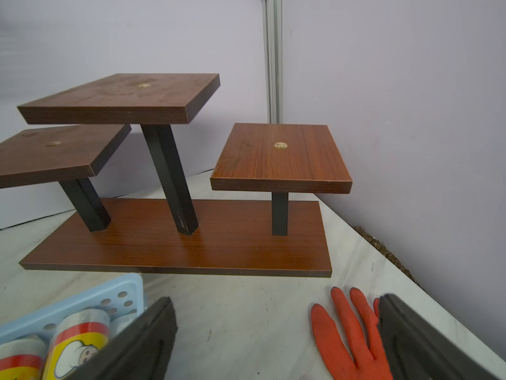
the orange glove seen at (336, 340) from fingertips, gripper axes ... 6.9 centimeters right; 16.6 centimeters down; 8.1 centimeters forward
